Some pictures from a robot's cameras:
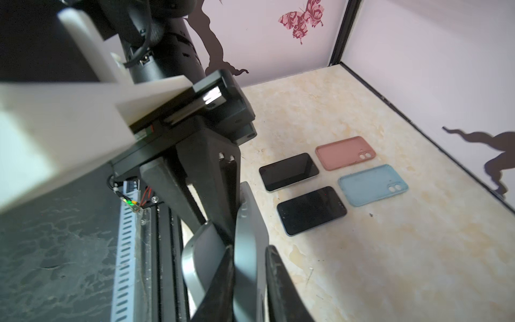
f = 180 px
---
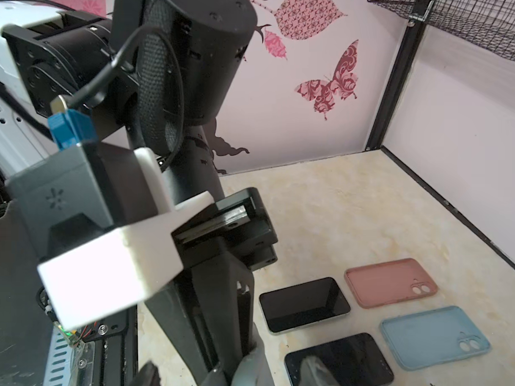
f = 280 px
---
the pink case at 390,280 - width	8 centimetres
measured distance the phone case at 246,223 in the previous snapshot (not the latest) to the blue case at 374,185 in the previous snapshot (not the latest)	46 centimetres
